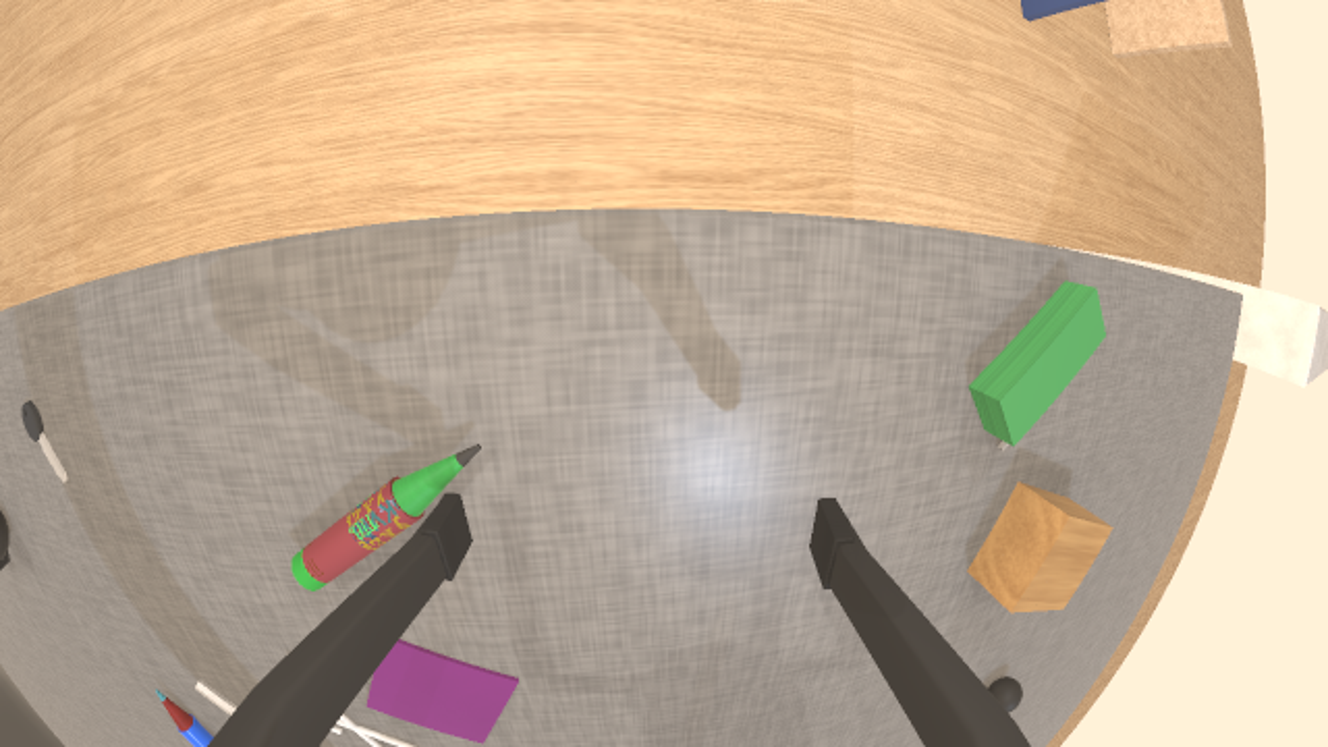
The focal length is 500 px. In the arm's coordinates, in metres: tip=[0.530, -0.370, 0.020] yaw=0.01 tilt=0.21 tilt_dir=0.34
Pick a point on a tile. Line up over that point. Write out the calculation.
Tile: pixel (438, 692)
Going straight down, the gripper lands at: (622, 466)
Error right in the picture ≈ -0.091 m
Error up in the picture ≈ -0.113 m
Picture right, in the arm's axes = (cos(yaw), sin(yaw)) = (cos(0.01), sin(0.01)) = (1.000, 0.010)
Picture up, in the arm's axes = (-sin(yaw), cos(yaw)) = (-0.010, 1.000)
Move = error right · picture right + error up · picture up = -0.091 · (1.000, 0.010) + (-0.113) · (-0.010, 1.000) = (-0.090, -0.114) m
New position = tip + move = (0.530, -0.370) + (-0.090, -0.114) = (0.440, -0.484) m
Distance to move = √((-0.090)² + (-0.114)²) = 0.145 m
Lined up before the move (within 0.02 m)? 0.145 ≥ 0.02, so no
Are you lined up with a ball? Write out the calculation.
Ball: pixel (1007, 692)
Going straight down, the gripper lands at: (622, 466)
Error right in the picture ≈ 0.270 m
Error up in the picture ≈ -0.226 m
Picture right, in the arm's axes = (cos(yaw), sin(yaw)) = (cos(0.01), sin(0.01)) = (1.000, 0.010)
Picture up, in the arm's axes = (-sin(yaw), cos(yaw)) = (-0.010, 1.000)
Move = error right · picture right + error up · picture up = 0.270 · (1.000, 0.010) + (-0.226) · (-0.010, 1.000) = (0.272, -0.223) m
New position = tip + move = (0.530, -0.370) + (0.272, -0.223) = (0.802, -0.593) m
Distance to move = √(0.272² + (-0.223)²) = 0.352 m
Lined up (within 0.02 m)? 0.352 ≥ 0.02, so no
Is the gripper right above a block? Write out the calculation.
Block: pixel (1038, 362)
Going straight down, the gripper lands at: (622, 466)
Error right in the picture ≈ 0.165 m
Error up in the picture ≈ 0.033 m
Picture right, in the arm's axes = (cos(yaw), sin(yaw)) = (cos(0.01), sin(0.01)) = (1.000, 0.010)
Picture up, in the arm's axes = (-sin(yaw), cos(yaw)) = (-0.010, 1.000)
Move = error right · picture right + error up · picture up = 0.165 · (1.000, 0.010) + 0.033 · (-0.010, 1.000) = (0.165, 0.035) m
New position = tip + move = (0.530, -0.370) + (0.165, 0.035) = (0.695, -0.335) m
Distance to move = √(0.165² + 0.035²) = 0.169 m
Lined up (within 0.02 m)? 0.169 ≥ 0.02, so no
